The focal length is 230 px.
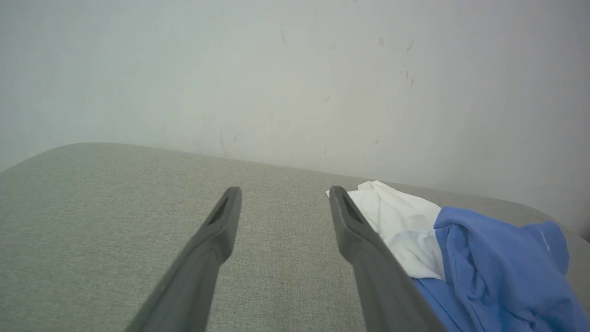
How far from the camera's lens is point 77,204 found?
0.26 meters

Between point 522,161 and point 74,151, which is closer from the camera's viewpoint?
point 74,151

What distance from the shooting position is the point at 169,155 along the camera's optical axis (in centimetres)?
41.6

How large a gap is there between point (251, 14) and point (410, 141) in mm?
472

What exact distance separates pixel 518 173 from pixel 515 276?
676mm

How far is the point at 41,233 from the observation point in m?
0.22

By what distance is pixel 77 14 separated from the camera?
0.44 m

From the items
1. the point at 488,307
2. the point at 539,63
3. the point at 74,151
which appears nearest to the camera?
the point at 488,307

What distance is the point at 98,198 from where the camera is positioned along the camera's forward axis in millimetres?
274

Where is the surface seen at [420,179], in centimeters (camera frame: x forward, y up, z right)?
(63.2, -5.0, 35.6)

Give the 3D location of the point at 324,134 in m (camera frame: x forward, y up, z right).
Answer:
(0.567, 0.067, 0.078)

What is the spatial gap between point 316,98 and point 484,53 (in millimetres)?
380

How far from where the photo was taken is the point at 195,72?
49.7 centimetres

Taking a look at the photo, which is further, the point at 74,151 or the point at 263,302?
the point at 74,151

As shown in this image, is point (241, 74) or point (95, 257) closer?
point (95, 257)

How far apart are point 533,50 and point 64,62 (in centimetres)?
104.7

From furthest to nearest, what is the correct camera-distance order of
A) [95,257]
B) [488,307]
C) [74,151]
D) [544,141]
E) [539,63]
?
[544,141], [539,63], [74,151], [95,257], [488,307]

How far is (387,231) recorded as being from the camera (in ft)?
0.92

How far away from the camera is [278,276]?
0.706 feet

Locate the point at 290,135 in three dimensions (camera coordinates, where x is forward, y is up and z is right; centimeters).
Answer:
(56.8, 6.4, -0.7)

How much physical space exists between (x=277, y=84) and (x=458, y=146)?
19.44 inches

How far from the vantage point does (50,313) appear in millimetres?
158

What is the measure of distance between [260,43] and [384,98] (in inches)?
11.93
